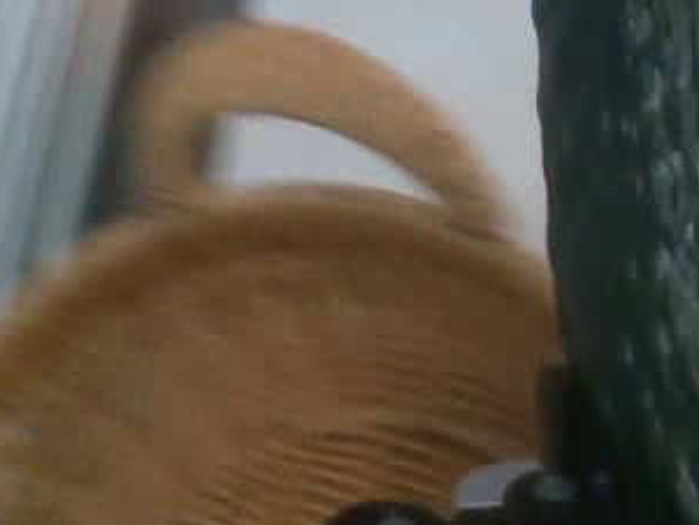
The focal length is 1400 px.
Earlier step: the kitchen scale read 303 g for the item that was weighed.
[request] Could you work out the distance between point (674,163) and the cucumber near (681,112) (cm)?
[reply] The vector from point (674,163) to the cucumber near (681,112) has a length of 0.6 centimeters.
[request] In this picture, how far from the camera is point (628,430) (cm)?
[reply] From the viewpoint of this photo, point (628,430) is 14.4 centimeters away.
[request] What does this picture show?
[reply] A blurry close-up of a brown woven basket with a curved handle, with a bumpy dark green object, likely a cucumber, along the right side.
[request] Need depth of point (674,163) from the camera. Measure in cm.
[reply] From the viewpoint of this photo, point (674,163) is 14.3 centimeters away.
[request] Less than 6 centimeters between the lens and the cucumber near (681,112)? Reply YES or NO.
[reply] NO.
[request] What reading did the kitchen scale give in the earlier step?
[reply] The kitchen scale read 303 g.
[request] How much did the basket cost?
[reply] Can't tell from the photo.
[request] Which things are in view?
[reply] A woven basket, a dark green cucumber-like object, and dark gripper parts.
